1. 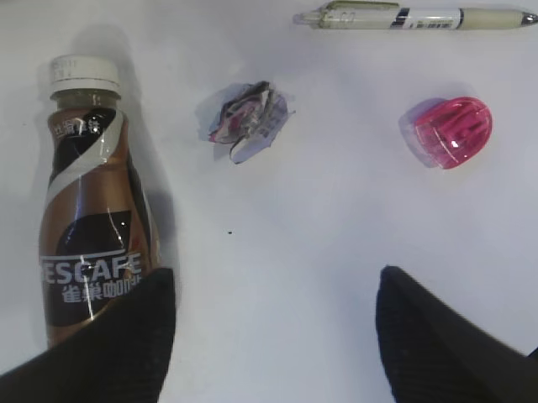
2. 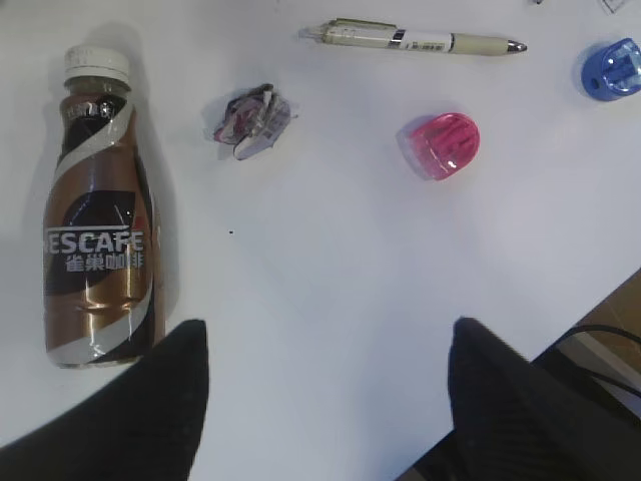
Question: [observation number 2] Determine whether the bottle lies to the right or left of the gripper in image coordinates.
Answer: Left.

